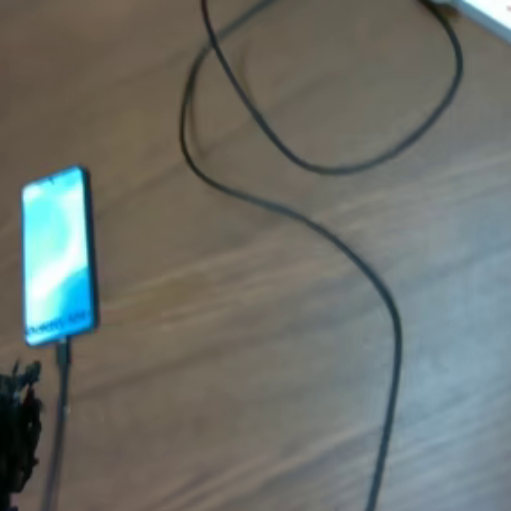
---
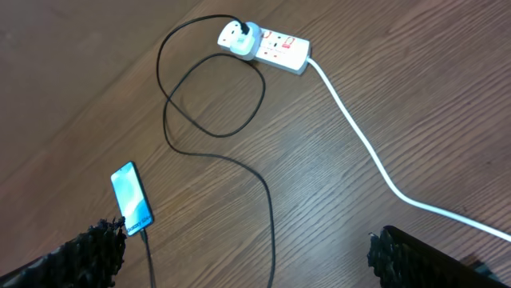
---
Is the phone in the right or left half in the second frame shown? left
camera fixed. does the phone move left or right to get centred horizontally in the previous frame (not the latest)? right
